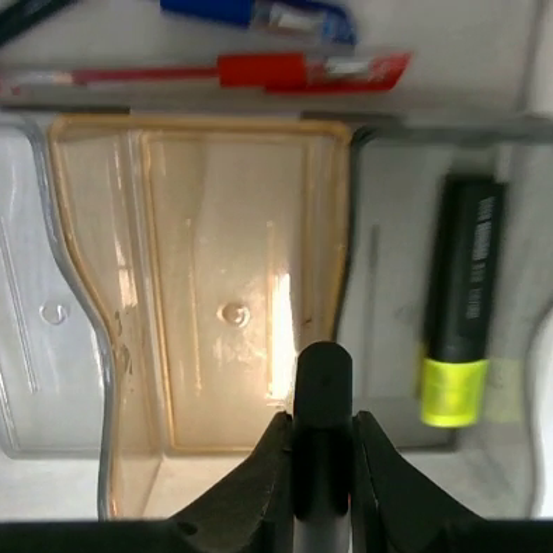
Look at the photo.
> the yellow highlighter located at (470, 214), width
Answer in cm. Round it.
3
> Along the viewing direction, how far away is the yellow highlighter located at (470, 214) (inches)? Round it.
8
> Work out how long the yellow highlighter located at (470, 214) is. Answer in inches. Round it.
4
